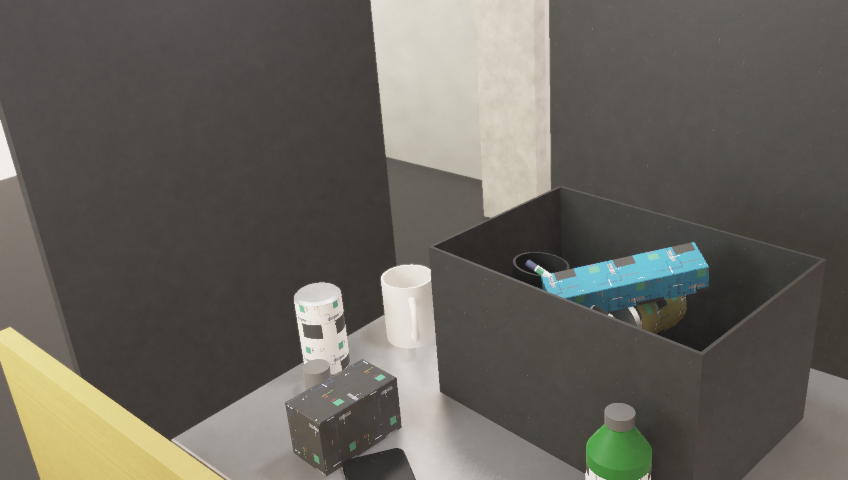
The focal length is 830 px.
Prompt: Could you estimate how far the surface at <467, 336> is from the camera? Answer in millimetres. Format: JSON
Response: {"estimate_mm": 1048}

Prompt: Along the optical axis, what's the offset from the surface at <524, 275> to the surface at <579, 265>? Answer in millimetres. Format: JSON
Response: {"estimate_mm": 193}

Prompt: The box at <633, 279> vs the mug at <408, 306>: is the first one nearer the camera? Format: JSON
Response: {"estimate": true}

